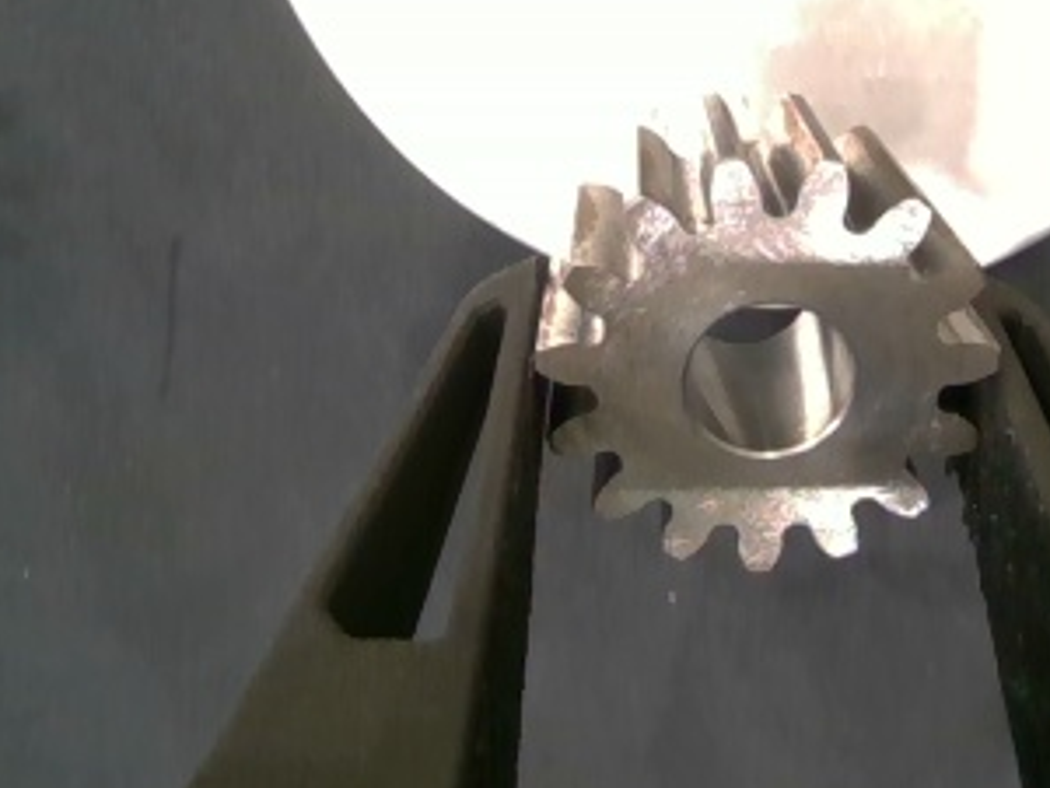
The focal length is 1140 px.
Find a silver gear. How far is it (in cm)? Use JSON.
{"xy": [761, 429], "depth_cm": 10.9}
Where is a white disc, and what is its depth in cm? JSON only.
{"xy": [1023, 36], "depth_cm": 14.5}
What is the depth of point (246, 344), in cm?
16.7
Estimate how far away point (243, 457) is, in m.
0.17
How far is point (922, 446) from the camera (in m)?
0.10
